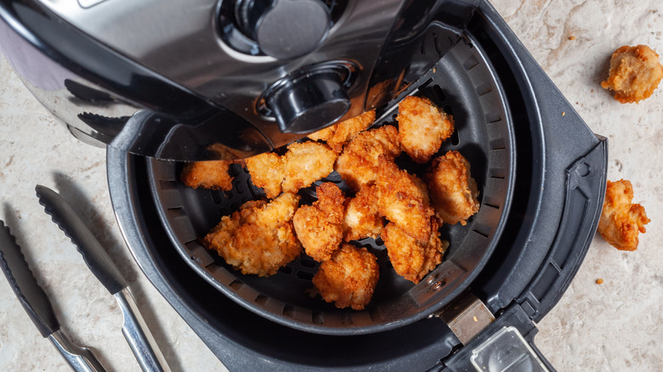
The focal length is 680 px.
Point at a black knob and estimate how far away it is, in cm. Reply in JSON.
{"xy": [308, 102], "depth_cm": 33.2}
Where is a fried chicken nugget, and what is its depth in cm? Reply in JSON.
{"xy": [257, 236], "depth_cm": 47.2}
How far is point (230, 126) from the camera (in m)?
0.35
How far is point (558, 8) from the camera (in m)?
0.54
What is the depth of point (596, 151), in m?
0.43
